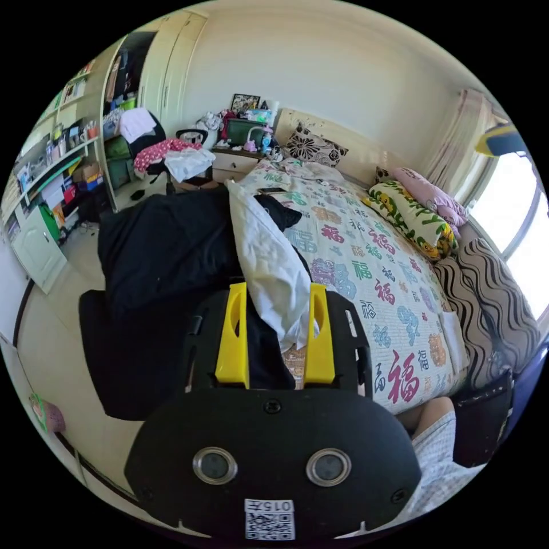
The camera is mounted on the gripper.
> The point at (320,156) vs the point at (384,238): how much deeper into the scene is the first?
Roughly 1.6 ft.
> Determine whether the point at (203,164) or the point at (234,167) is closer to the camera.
The point at (203,164) is the nearer one.
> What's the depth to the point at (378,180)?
Roughly 4.9 ft from the viewpoint.
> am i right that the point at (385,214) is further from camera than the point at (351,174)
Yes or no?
no
